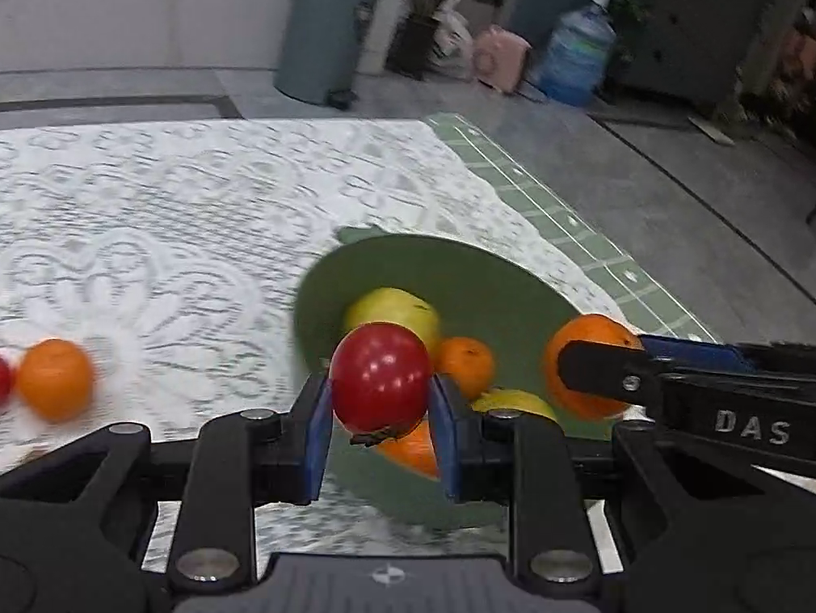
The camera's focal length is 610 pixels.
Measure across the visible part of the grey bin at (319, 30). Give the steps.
True span ≈ 22.9 cm
Edges: (288, 22), (363, 42)
Span in the image = √((363 - 288)² + (42 - 22)²) = 78 px
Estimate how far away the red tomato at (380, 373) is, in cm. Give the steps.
True span ≈ 3.1 cm
Edges: (380, 323), (380, 440)
Span in the image = 440 - 323 = 117 px
Depth = focal length · true span / span in the image = 610 · 3.1 / 117 = 16.2 cm
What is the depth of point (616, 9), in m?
2.49
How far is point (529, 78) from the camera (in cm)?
260.7
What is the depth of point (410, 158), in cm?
68.1
